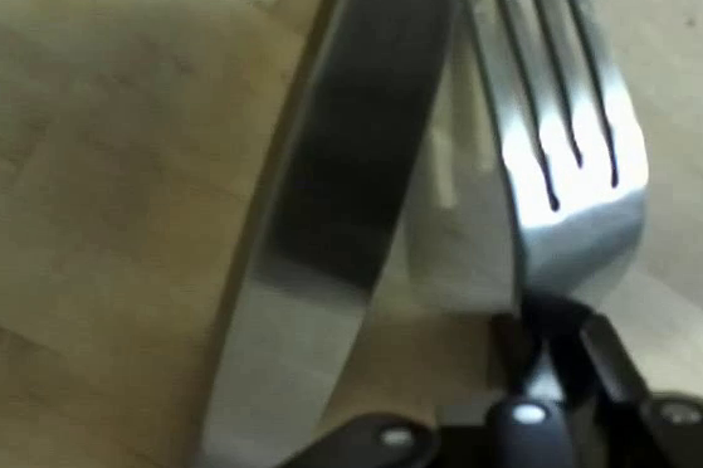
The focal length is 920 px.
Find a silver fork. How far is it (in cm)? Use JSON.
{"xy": [564, 118], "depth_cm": 14.3}
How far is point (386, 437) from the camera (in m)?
0.12
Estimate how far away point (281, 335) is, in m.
0.16
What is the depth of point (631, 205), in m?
0.15
